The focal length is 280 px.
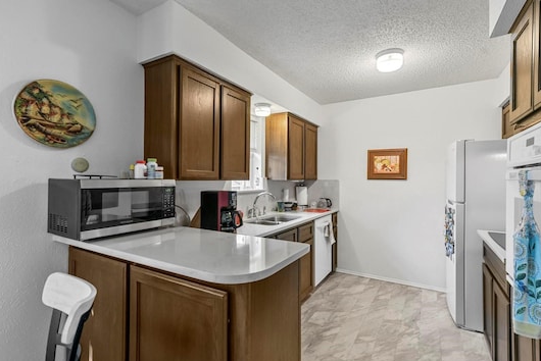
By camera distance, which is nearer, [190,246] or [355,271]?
[190,246]

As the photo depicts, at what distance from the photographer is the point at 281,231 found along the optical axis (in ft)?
8.54

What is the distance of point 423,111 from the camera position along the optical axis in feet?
11.5

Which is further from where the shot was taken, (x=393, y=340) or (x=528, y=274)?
(x=393, y=340)

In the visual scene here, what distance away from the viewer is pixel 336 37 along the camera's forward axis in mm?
2292

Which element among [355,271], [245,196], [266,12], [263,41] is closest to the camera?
[266,12]

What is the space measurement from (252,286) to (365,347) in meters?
1.69

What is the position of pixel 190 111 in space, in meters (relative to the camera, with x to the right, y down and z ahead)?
(-0.57, -0.49, 2.01)

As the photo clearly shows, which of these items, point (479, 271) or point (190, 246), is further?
point (479, 271)

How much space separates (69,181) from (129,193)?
30cm

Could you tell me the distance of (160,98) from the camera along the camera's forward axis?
1.97m

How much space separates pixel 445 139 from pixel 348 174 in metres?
1.25

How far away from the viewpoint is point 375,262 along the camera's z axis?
12.4ft

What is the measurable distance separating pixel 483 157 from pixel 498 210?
1.55 ft

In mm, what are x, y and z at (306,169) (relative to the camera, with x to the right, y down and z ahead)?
(511, -147, 3925)

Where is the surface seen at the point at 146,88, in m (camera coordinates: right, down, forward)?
(-0.91, -0.68, 2.07)

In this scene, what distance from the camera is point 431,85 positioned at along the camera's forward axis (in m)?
3.36

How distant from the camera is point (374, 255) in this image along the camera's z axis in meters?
3.79

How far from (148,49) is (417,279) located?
3799 mm

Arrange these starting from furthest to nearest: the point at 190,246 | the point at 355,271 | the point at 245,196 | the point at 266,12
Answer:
the point at 355,271, the point at 245,196, the point at 266,12, the point at 190,246

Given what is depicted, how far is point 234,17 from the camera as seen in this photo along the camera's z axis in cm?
204

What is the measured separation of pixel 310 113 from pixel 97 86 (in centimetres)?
267

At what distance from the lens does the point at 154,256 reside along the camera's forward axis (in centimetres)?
125
